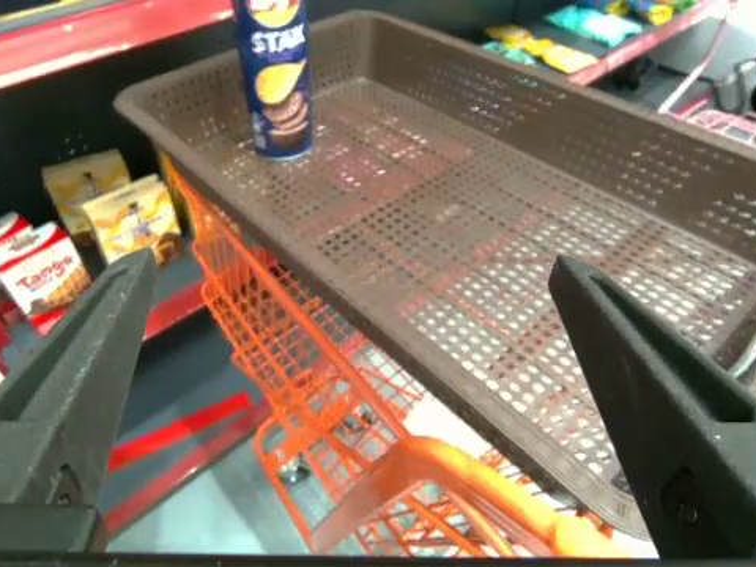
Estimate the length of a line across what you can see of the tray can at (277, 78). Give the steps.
Actual size ~ 6.3 cm
Endpoints: (243, 80), (309, 77)
Size in pixels = sqrt((309 - 243)**2 + (80 - 77)**2) = 66 px
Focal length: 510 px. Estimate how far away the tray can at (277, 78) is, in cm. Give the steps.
Distance = focal length * actual size / size in pixels = 510 * 6.3 / 66 = 48.7 cm
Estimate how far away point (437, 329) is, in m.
0.40
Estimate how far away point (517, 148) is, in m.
0.54
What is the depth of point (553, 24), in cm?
148.5
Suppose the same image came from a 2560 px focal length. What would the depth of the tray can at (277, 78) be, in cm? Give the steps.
Distance = focal length * actual size / size in pixels = 2560 * 6.3 / 66 = 244.4 cm
